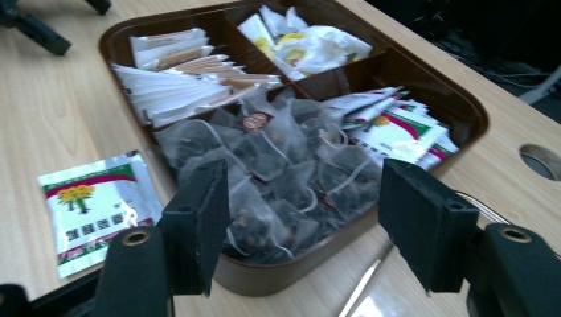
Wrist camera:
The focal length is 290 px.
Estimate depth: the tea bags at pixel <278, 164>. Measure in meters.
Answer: 0.188 meters.
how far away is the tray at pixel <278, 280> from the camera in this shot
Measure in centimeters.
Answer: 16.3 centimeters.
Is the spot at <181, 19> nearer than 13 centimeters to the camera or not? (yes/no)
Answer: No.
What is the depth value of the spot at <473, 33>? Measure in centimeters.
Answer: 147.7 centimeters.
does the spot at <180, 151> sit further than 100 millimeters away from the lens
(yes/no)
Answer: Yes.
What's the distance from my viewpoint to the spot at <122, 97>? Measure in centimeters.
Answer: 20.0 centimeters.
